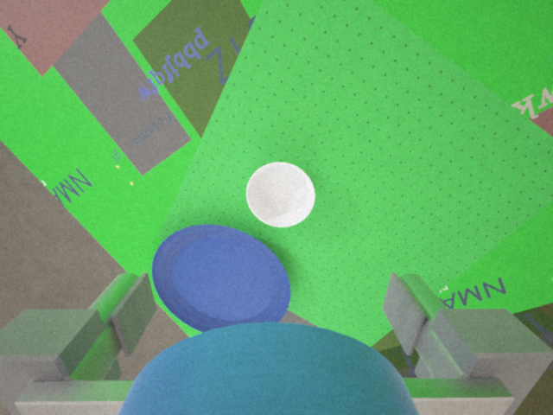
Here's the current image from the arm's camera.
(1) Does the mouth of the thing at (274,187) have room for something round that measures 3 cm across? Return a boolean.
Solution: true
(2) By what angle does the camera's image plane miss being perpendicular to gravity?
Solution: 24°
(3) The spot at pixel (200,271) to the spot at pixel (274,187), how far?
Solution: 14 cm
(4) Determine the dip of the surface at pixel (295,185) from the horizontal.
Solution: 0°
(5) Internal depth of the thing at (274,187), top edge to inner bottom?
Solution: 2 cm
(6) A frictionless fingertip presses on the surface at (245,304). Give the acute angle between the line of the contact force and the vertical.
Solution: 0°
